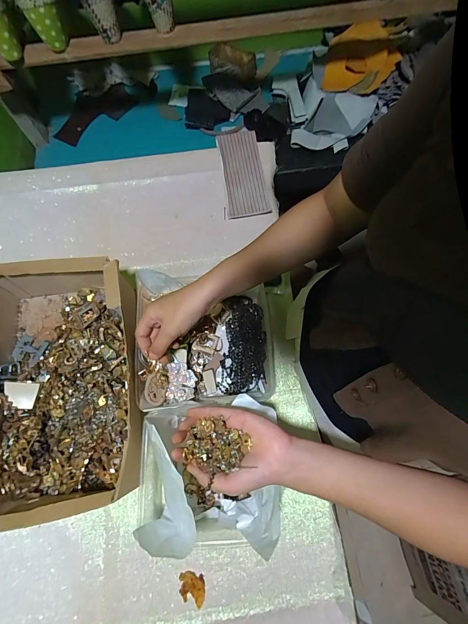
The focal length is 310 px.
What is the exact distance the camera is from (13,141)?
797 mm

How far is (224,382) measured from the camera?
50.3 centimetres

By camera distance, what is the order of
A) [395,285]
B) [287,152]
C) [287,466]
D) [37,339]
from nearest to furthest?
[395,285] → [287,466] → [37,339] → [287,152]

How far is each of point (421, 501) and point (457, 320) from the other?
19.8 centimetres

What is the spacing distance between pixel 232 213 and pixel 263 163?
0.127 metres

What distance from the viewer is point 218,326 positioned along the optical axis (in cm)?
52.9

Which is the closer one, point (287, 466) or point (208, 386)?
point (287, 466)

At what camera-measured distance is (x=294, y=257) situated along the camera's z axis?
399mm

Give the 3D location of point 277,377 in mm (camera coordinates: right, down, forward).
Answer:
(72, 108, 514)

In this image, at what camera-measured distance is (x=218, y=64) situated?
84.0 centimetres

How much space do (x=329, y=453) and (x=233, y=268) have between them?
23.0 cm

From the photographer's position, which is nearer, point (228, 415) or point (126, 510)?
point (228, 415)

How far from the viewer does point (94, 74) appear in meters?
0.840

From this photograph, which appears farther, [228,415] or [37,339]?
[37,339]

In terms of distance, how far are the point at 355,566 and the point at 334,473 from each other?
1024 millimetres

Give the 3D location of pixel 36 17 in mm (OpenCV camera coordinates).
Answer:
(-319, -475, 508)

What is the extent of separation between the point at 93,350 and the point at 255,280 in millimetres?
280

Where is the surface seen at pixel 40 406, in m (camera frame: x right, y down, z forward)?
(-0.291, 0.142, 0.472)

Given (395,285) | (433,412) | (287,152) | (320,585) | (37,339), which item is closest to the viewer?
(433,412)

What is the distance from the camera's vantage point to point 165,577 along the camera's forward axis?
0.425 metres

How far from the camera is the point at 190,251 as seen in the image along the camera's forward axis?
0.580m

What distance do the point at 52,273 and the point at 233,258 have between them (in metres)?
0.282

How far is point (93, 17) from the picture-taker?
526 mm
